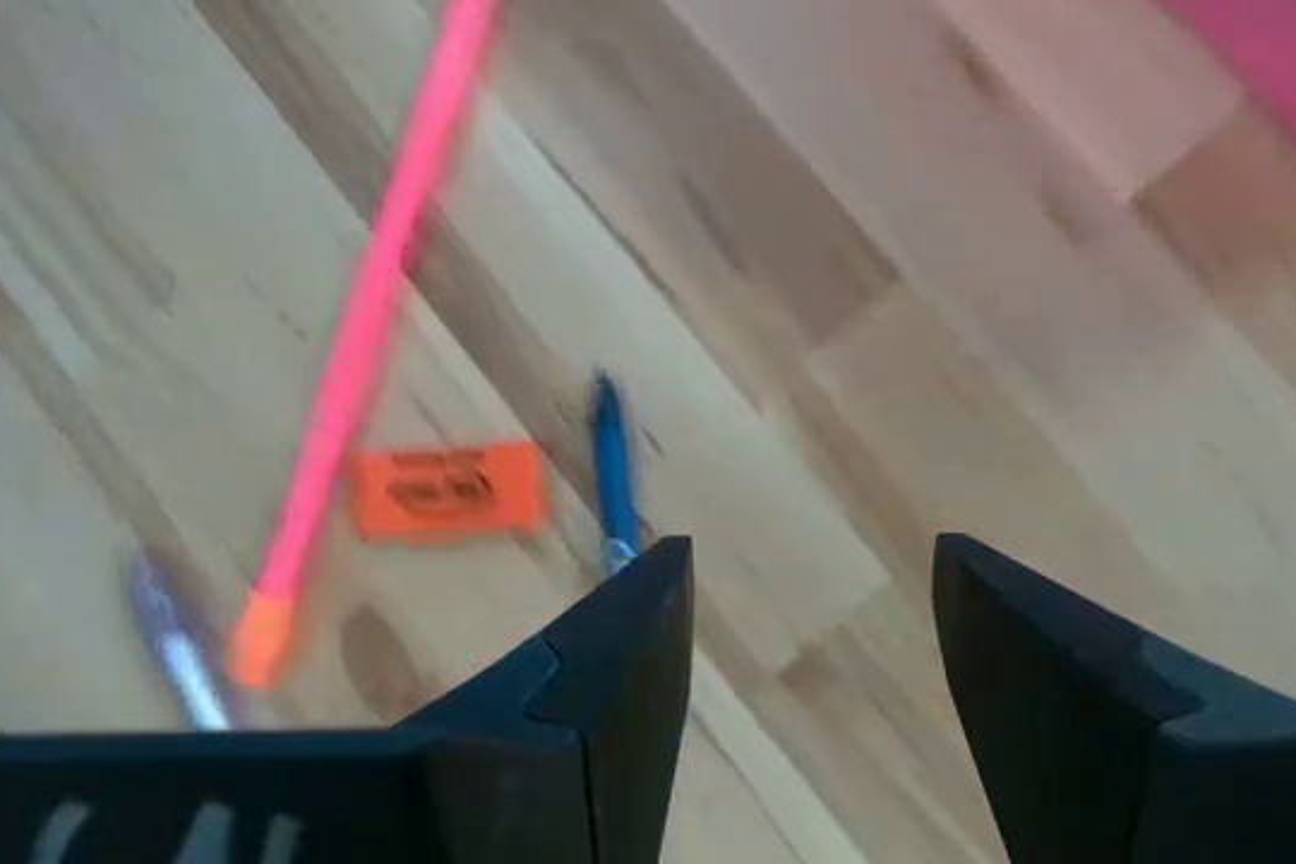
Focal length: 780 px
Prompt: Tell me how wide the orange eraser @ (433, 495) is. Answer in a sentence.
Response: I'd put it at 2.1cm.

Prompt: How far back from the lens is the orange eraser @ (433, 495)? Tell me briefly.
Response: Maybe 18.1cm.

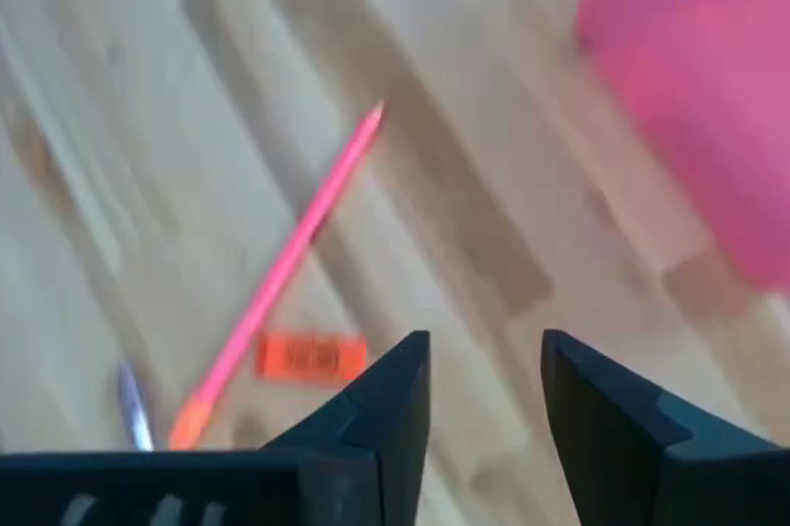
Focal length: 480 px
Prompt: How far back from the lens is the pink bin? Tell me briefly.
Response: Maybe 24.2cm.

